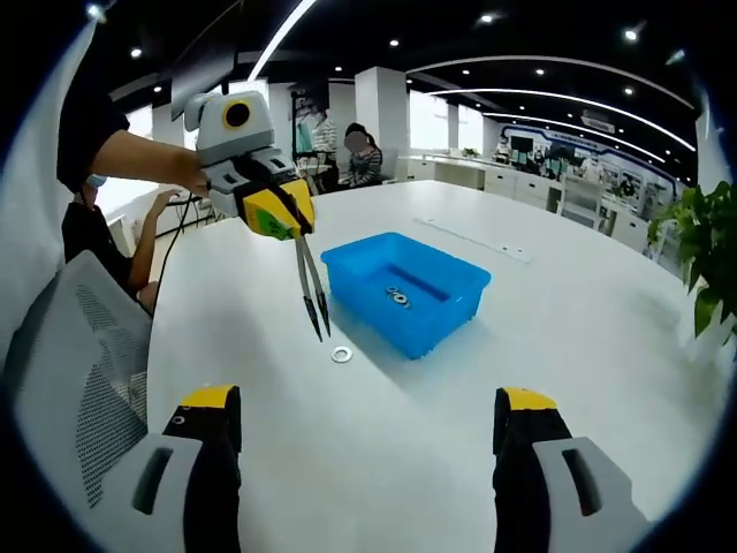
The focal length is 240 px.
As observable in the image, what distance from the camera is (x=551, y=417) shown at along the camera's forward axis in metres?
0.06

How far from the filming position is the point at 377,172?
214.9 cm

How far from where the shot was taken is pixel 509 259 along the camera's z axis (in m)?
0.38

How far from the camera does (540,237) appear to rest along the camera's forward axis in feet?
1.59

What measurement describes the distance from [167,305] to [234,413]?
32.5 cm

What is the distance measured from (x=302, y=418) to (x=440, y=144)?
20.195ft

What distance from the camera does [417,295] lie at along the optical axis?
297 millimetres

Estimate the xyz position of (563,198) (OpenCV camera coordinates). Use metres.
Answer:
(1.866, -0.795, 1.691)

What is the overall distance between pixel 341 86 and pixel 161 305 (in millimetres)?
5167

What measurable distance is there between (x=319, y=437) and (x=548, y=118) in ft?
23.26

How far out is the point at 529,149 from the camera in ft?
12.28

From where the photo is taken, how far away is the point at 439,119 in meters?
4.69

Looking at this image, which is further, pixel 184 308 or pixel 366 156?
pixel 366 156

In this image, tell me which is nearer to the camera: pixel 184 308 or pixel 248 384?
pixel 248 384

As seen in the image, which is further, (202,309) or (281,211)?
(202,309)

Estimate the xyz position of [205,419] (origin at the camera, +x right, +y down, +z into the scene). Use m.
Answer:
(-0.064, 0.054, 0.067)

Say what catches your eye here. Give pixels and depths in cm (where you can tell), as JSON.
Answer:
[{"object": "mesh office chair", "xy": [81, 346]}, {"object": "washer", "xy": [342, 354], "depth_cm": 22.1}, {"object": "container", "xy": [443, 317], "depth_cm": 19.8}, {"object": "tweezers", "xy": [321, 301]}]

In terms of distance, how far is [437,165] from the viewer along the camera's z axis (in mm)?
2878
